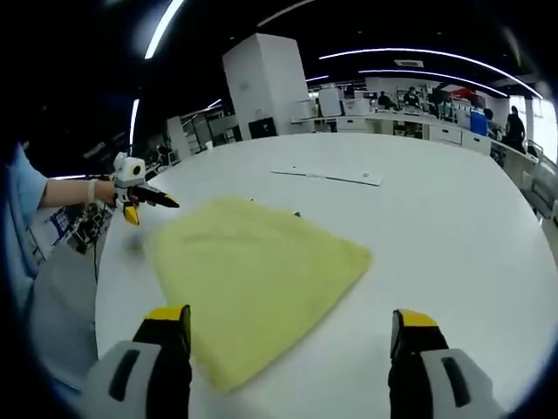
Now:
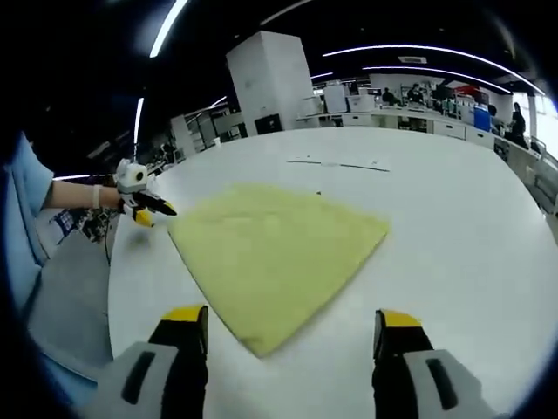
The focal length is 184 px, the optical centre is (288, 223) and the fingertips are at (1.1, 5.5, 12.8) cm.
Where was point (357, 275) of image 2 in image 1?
[334, 309]
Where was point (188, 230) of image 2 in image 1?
[166, 249]
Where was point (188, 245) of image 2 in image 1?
[166, 266]
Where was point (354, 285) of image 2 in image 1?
[329, 320]
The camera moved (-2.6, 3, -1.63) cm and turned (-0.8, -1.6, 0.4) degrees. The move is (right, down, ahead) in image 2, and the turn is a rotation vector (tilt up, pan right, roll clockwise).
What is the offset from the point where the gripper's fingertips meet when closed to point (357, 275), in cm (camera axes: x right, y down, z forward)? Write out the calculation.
Match in image 1: (334, 309)
Lens distortion: too large to triangulate
Estimated depth ≈ 16.2 cm
Right of the camera ≈ 6.6 cm
Down from the camera ≈ 5.0 cm
From the fingertips = (right, down, depth) − fingertips = (6.6, 5.0, 16.2) − (1.1, 5.5, 12.8) = (5.5, -0.5, 3.4) cm
Is that point where the fingertips would close? no
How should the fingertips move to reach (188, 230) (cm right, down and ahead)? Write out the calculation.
Match in image 1: (166, 249)
Lens distortion: too large to triangulate
Estimated depth ≈ 30.1 cm
Right of the camera ≈ -18.1 cm
Down from the camera ≈ 1.4 cm
From the fingertips = (right, down, depth) − fingertips = (-18.1, 1.4, 30.1) − (1.1, 5.5, 12.8) = (-19.2, -4.1, 17.3) cm
Is that point where the fingertips would close? no
